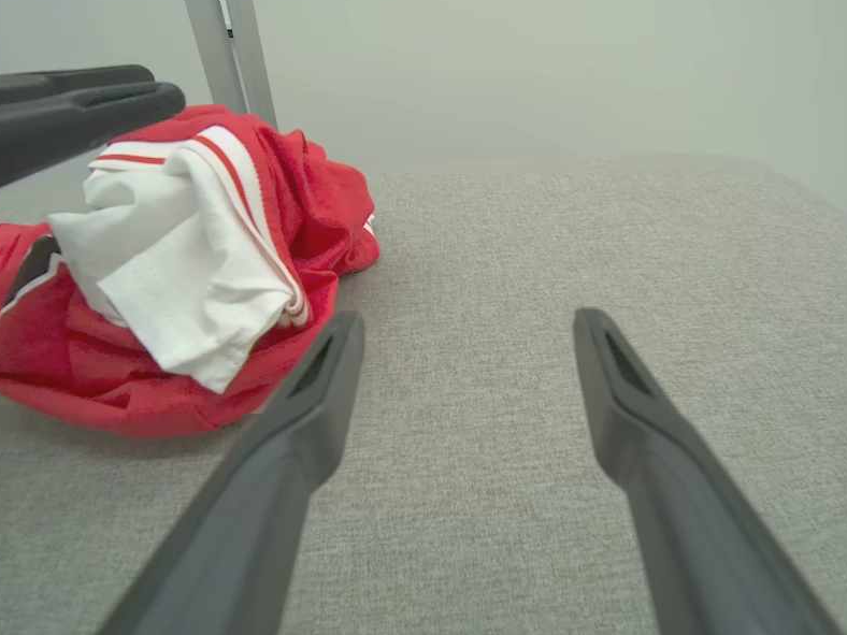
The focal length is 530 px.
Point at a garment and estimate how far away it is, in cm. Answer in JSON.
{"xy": [212, 261], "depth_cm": 19.1}
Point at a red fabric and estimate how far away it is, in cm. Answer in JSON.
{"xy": [48, 356], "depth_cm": 21.2}
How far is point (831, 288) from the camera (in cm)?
29.9
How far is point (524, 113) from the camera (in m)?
0.733
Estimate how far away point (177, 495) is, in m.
0.194
